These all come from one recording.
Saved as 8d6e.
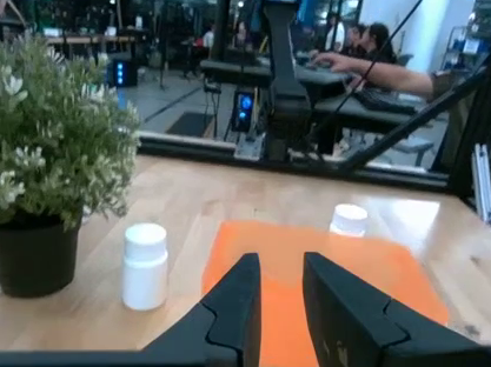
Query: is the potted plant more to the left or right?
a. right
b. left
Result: b.
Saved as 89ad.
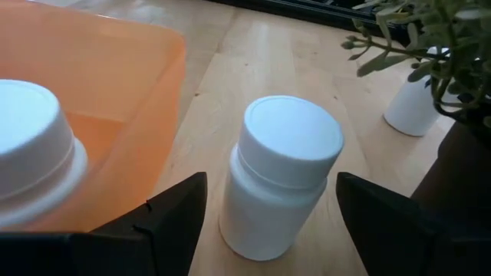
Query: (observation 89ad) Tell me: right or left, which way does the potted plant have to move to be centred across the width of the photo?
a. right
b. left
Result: b.
